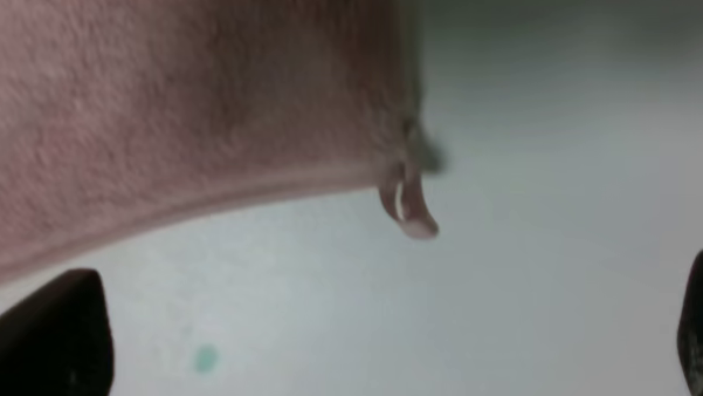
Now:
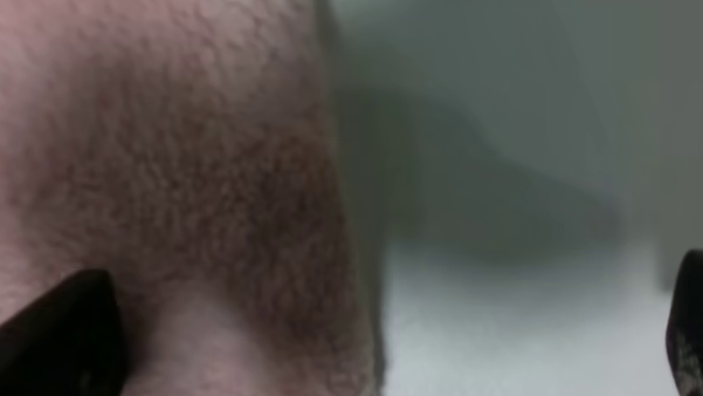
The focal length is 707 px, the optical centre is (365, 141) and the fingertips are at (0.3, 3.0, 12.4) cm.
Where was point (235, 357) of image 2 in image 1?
[323, 71]
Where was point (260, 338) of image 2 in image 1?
[339, 53]
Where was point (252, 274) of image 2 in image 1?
[333, 8]
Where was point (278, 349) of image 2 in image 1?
[352, 60]
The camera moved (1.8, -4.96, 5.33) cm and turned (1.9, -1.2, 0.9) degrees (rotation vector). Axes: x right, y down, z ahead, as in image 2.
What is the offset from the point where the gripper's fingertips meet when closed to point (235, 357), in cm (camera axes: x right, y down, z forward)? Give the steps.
Same point in image 1: (323, 71)
Lens distortion: small
Corrected for the turn = (323, 71) rotated by (-1.9, 1.2, -0.9) degrees = (337, 95)
Disparity in y = 95 − 357 = -262 px
Pixels from centre = 95 − 141 = -46 px
Depth = (focal length × move down − pixels from centre × move ahead) ÷ disparity = (707 × (-4.96) − (-46) × 5.33) ÷ (-262) = (-3506.72 − (-245.18)) ÷ (-262) = -3261.54 ÷ (-262) = 12.4 cm
Right of the camera = (x − centre x) × depth ÷ focal length = (235 − 365) × 12.4 ÷ 707 = -2.3 cm
Down from the camera = (y − centre y) × depth ÷ focal length = (357 − 141) × 12.4 ÷ 707 = 3.8 cm
Offset = (right, down, depth) − fingertips = (-2.3, 3.8, 12.4) − (0.3, 3.0, 12.4) = (-2.6, 0.8, 0.0) cm
Would closing now pinch that exact spot? maybe
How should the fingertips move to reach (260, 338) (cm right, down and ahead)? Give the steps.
Same point in image 1: (339, 53)
Lens distortion: small
Corrected for the turn = (339, 53) rotated by (-1.9, 1.2, -0.9) degrees = (353, 77)
Disparity in y = 77 − 338 = -261 px
Pixels from centre = 77 − 141 = -64 px
Depth = (focal length × move down − pixels from centre × move ahead) ÷ disparity = (707 × (-4.96) − (-64) × 5.33) ÷ (-261) = (-3506.72 − (-341.12)) ÷ (-261) = -3165.6 ÷ (-261) = 12.1 cm
Right of the camera = (x − centre x) × depth ÷ focal length = (260 − 365) × 12.1 ÷ 707 = -1.8 cm
Down from the camera = (y − centre y) × depth ÷ focal length = (338 − 141) × 12.1 ÷ 707 = 3.4 cm
Offset = (right, down, depth) − fingertips = (-1.8, 3.4, 12.1) − (0.3, 3.0, 12.4) = (-2.1, 0.4, -0.3) cm
Would closing now pinch that exact spot? maybe
